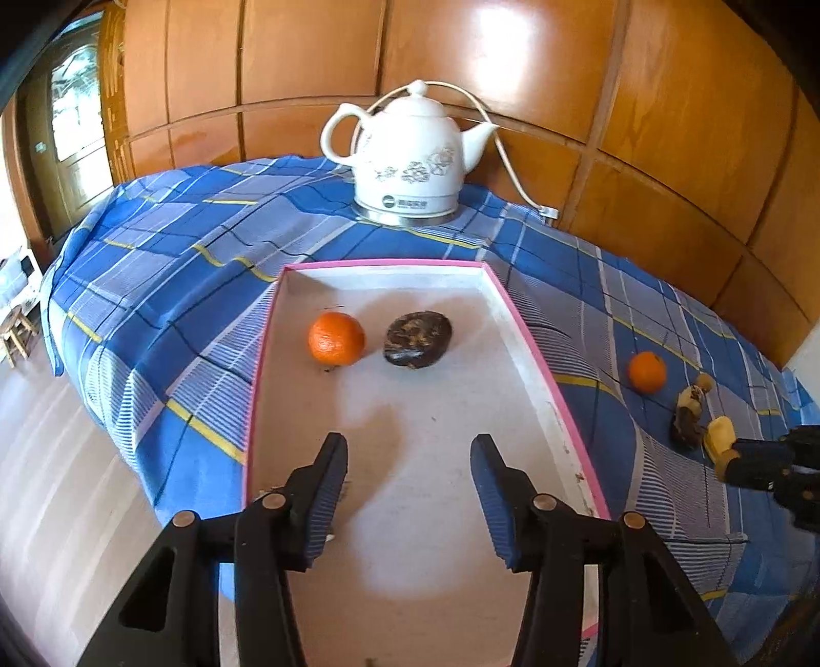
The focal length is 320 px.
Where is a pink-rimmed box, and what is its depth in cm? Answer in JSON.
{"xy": [411, 584], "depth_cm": 13.2}
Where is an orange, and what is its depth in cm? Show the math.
Position in the image: (334, 336)
Opposite edges: (308, 338), (365, 338)
Span in the image = 365 − 308 = 57 px
Real span ≈ 3.8 cm
Distance = focal length × real span / span in the image = 320 × 3.8 / 57 = 21.3 cm
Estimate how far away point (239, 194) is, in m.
0.454
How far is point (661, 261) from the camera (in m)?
0.429
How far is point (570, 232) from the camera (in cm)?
48.6
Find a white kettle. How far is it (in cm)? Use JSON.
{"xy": [411, 160], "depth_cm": 32.1}
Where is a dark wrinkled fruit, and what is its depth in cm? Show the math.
Position in the image: (416, 341)
Opposite edges: (386, 334), (448, 343)
Span in the image = √((448 − 386)² + (343 − 334)²) = 63 px
Real span ≈ 4.3 cm
Distance = focal length × real span / span in the image = 320 × 4.3 / 63 = 21.8 cm
